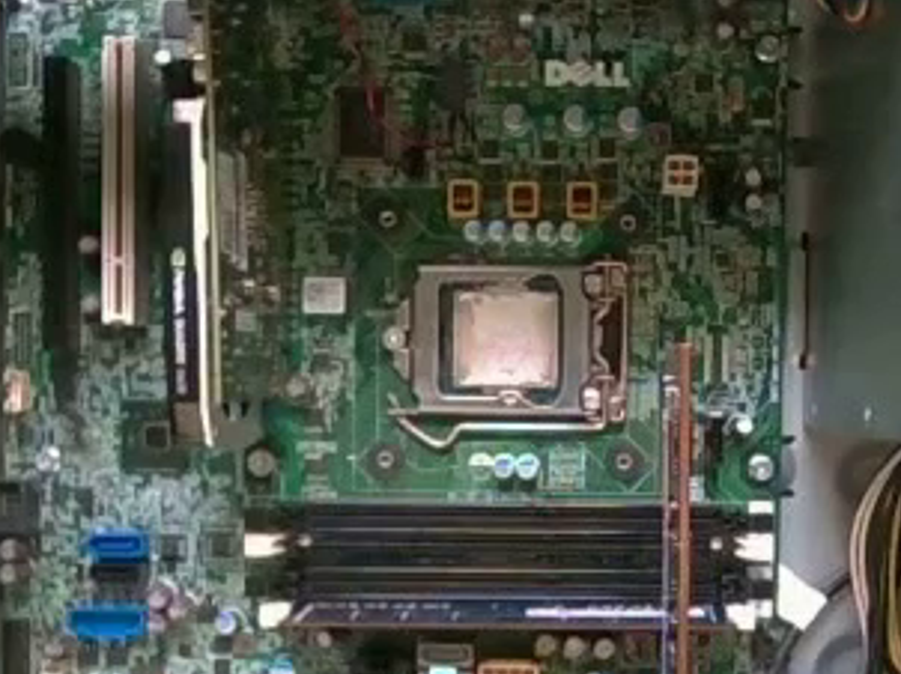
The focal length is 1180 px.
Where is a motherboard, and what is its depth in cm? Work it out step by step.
Pixel: (362, 254)
Endpoints: (3, 299), (778, 314)
Span in pixels = sqrt((778 - 3)^2 + (314 - 299)^2) = 775 px
Actual span: about 24.2 cm
Depth = focal length * actual span / span in pixels = 1180 * 24.2 / 775 = 36.8 cm
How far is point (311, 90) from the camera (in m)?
0.366
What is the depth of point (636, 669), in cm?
37.3
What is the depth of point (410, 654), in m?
0.372
